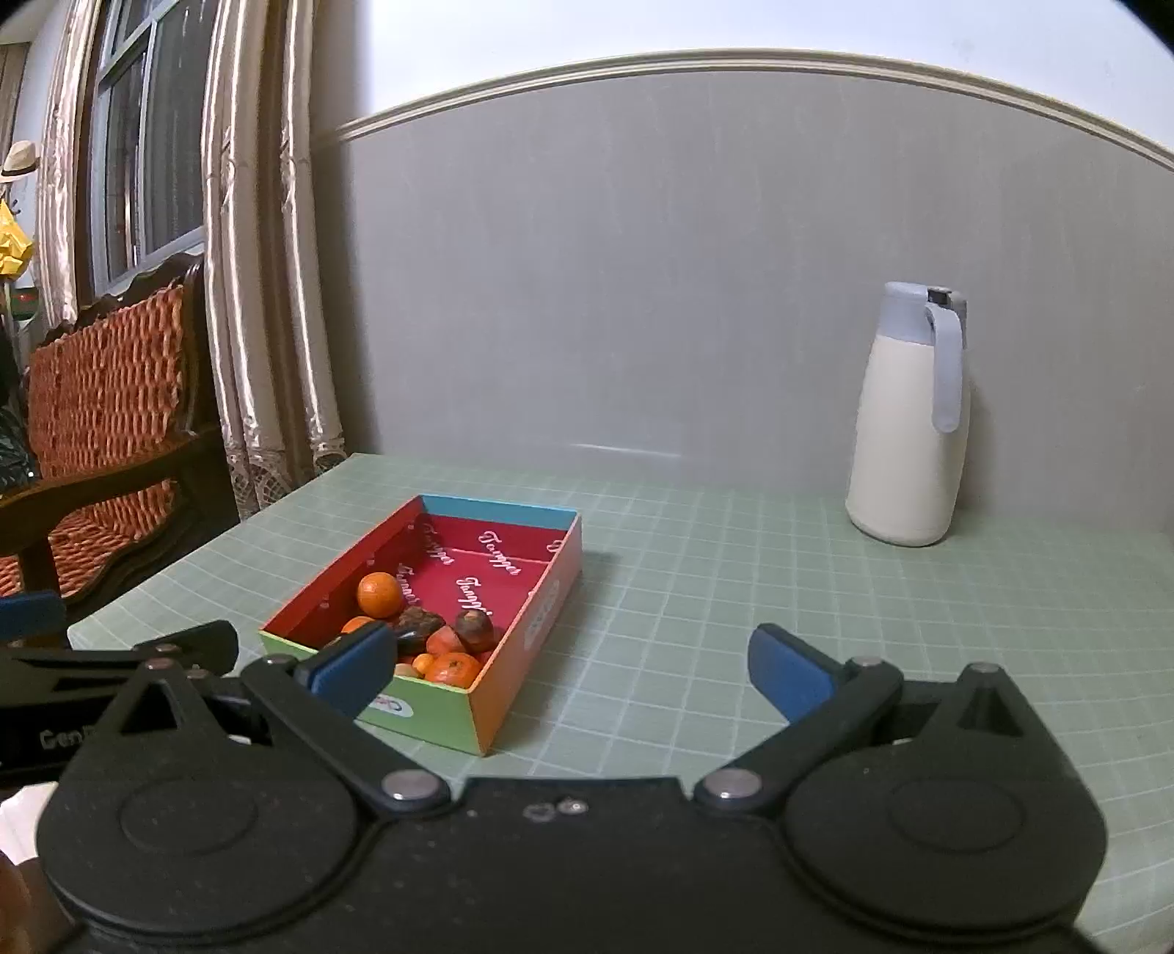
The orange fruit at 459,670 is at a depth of 0.332m.
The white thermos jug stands 0.259m high.
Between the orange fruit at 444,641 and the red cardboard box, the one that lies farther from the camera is the red cardboard box.
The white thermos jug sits 0.455m from the camera.
